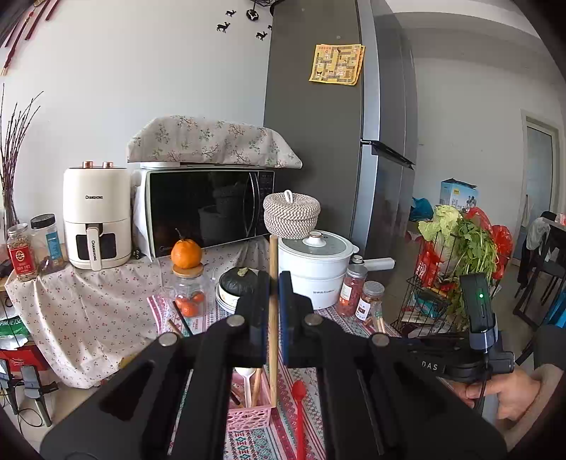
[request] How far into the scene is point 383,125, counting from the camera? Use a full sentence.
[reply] The depth of point 383,125 is 65.6 cm.
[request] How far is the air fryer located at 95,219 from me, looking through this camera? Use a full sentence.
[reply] The air fryer located at 95,219 is at a depth of 43.7 cm.
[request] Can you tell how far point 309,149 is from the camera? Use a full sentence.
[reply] The camera sees point 309,149 at a depth of 85.5 cm.
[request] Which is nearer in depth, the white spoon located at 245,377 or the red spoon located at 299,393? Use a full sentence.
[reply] Out of the white spoon located at 245,377 and the red spoon located at 299,393, closest to the camera is the white spoon.
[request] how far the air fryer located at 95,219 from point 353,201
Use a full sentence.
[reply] The actual distance between the air fryer located at 95,219 and point 353,201 is close to 83.0 cm.
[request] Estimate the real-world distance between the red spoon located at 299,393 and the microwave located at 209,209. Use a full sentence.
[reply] Measured point to point, the red spoon located at 299,393 and the microwave located at 209,209 are 54.2 cm apart.
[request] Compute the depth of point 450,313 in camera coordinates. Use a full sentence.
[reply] Point 450,313 is at a depth of 34.5 cm.
